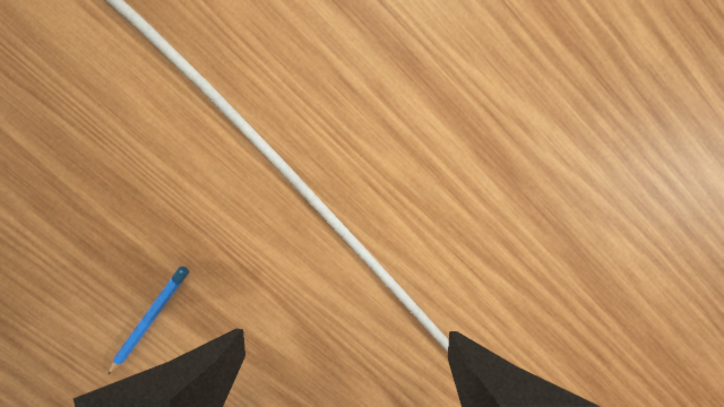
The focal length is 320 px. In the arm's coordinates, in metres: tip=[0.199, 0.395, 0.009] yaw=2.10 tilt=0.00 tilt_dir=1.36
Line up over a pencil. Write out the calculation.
Pencil: pixel (149, 317)
Where the gripper would land: (352, 278)
Gap right in the image ~ -0.133 m
Gap up in the image ~ -0.026 m
Image right, in the arm's axes = (cos(yaw), sin(yaw)) = (cos(2.10), sin(2.10)) = (-0.505, 0.863)
Image up, in the arm's axes = (-sin(yaw), cos(yaw)) = (-0.863, -0.505)
Move = gap right * image right + gap up * image up = -0.133 * (-0.505, 0.863) + (-0.026) * (-0.863, -0.505) = (0.090, -0.102) m
Target = tip + move = (0.199, 0.395) + (0.090, -0.102) = (0.289, 0.293) m
Length of the move = sqrt(0.090**2 + (-0.102)**2) = 0.136 m
Lined up to begin with (within 0.02 m)? 0.136 >= 0.02, so no
